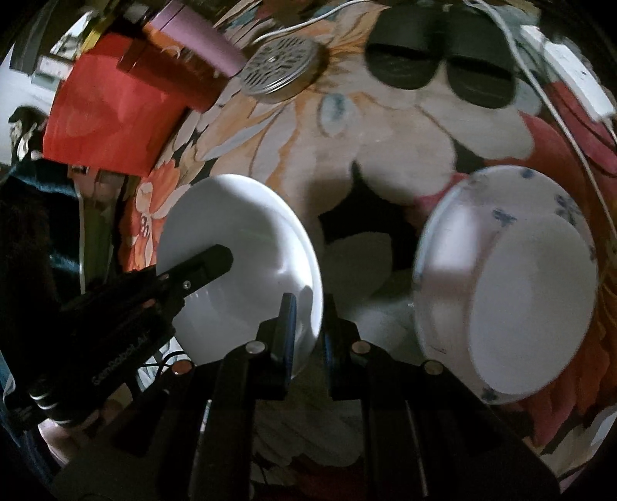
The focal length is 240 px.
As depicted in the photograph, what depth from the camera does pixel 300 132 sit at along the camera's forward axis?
28.2 cm

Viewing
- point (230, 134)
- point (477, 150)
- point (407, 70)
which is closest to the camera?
point (477, 150)

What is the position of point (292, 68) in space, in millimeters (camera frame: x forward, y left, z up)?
(256, 17, 240)

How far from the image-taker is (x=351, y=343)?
8.1cm

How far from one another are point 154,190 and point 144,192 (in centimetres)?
6.1

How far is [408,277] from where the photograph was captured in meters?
0.209

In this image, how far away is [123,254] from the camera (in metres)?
0.514

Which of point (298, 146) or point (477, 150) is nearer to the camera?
point (477, 150)

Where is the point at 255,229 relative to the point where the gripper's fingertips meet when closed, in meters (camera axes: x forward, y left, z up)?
(0.011, 0.031, 0.046)

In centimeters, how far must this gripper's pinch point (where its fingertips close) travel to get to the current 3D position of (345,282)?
11.5

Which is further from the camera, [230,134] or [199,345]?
[230,134]

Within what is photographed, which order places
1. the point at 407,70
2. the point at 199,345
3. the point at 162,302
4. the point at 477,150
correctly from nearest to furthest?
the point at 162,302, the point at 199,345, the point at 477,150, the point at 407,70

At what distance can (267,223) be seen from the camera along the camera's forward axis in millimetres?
135

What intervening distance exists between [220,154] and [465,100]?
1.185 ft

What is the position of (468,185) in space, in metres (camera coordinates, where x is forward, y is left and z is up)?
(0.143, -0.123, 0.044)

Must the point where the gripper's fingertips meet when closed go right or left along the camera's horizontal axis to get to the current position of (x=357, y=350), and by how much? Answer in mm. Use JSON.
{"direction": "right", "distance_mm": 17}

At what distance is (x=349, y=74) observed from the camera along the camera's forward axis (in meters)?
0.258

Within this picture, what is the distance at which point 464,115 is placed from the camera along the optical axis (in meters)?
0.189

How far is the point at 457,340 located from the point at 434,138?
0.198m

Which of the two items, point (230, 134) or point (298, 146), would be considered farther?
point (230, 134)

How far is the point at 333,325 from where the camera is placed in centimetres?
9.0

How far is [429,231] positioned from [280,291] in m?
0.109

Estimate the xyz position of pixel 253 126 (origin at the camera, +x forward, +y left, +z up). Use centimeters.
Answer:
(32.4, 7.9, 18.2)

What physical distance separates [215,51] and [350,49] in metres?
0.242

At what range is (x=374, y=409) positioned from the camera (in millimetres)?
50

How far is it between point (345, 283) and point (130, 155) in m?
0.523

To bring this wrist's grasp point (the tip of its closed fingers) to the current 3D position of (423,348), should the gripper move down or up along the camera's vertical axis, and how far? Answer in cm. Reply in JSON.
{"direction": "down", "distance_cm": 3.5}
